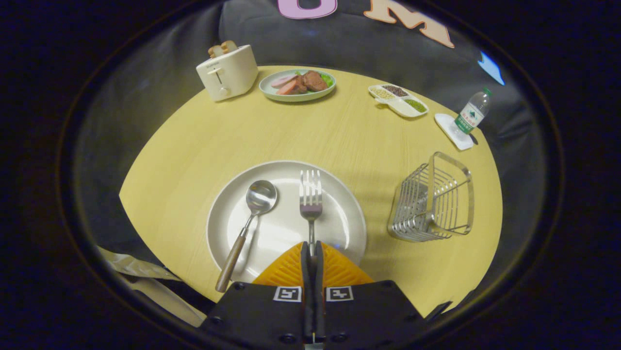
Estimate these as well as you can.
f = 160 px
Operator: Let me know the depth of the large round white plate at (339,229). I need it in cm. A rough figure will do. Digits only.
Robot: 21
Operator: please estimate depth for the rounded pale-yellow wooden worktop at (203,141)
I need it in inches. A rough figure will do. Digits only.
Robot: 12
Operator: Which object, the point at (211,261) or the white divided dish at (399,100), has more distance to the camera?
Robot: white divided dish at (399,100)
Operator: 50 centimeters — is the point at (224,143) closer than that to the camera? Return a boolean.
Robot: True
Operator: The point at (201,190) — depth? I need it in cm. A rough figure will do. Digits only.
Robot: 24
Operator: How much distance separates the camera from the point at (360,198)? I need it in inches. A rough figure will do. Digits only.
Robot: 9
